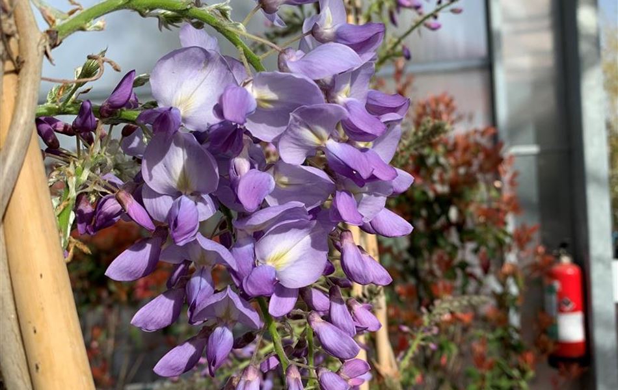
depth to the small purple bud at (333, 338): 31.4 centimeters.
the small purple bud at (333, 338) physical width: 0.8 centimeters.
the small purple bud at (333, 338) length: 1.9 centimeters.
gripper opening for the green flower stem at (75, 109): 0.3 centimeters.
